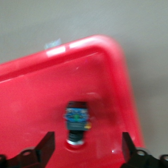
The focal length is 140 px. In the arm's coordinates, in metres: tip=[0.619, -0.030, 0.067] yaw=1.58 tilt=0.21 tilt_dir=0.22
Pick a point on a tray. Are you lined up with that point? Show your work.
Tray: pixel (26, 101)
Where the gripper would land: (88, 115)
Gap right in the image: about -0.107 m
Gap up in the image: about 0.016 m
Image right, in the arm's axes = (cos(yaw), sin(yaw)) = (cos(1.58), sin(1.58)) = (-0.009, 1.000)
Image up, in the arm's axes = (-sin(yaw), cos(yaw)) = (-1.000, -0.009)
Move = gap right * image right + gap up * image up = -0.107 * (-0.009, 1.000) + 0.016 * (-1.000, -0.009) = (-0.015, -0.107) m
Target = tip + move = (0.619, -0.030) + (-0.015, -0.107) = (0.604, -0.137) m
Distance to move = sqrt((-0.015)^2 + (-0.107)^2) = 0.108 m
Lined up (within 0.02 m)? 0.108 >= 0.02, so no
